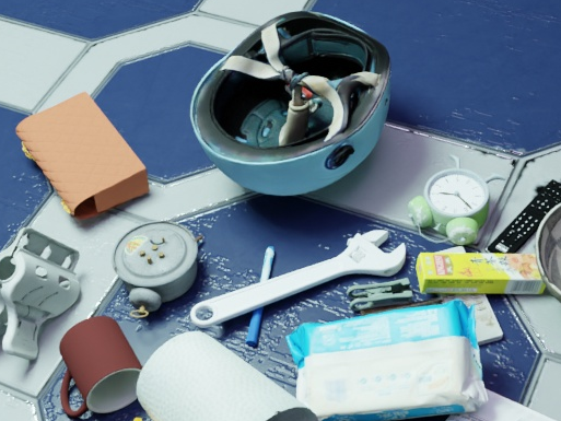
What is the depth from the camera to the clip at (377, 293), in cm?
118.0
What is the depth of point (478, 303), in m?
1.170
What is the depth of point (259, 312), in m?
1.196
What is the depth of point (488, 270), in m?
1.153
